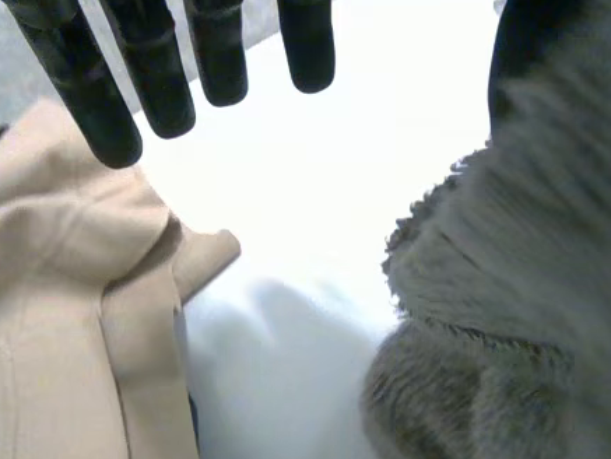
Weighing the spot at (351,217) against the spot at (378,455) for camera distance, the nearer is the spot at (378,455).
The depth of the spot at (70,414) is 0.165 m.
The spot at (27,360) has a depth from the camera of 0.183 m.
From the viewpoint of this photo, the spot at (217,451) is 0.171 m away.
